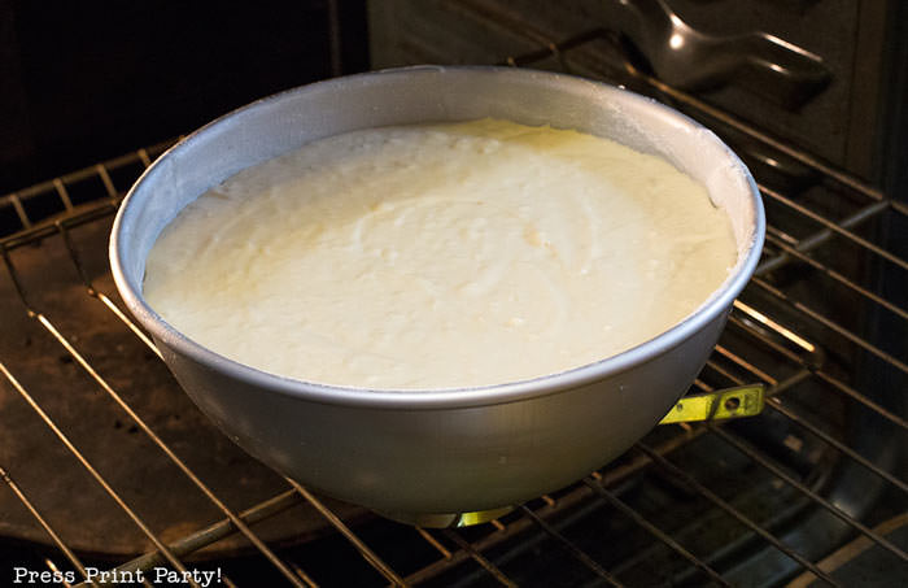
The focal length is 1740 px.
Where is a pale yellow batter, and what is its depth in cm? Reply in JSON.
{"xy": [440, 255], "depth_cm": 65.0}
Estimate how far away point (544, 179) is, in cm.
69.8
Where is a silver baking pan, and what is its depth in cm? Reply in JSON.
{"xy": [437, 425], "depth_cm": 54.9}
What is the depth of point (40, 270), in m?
0.878
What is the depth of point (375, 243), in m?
0.659
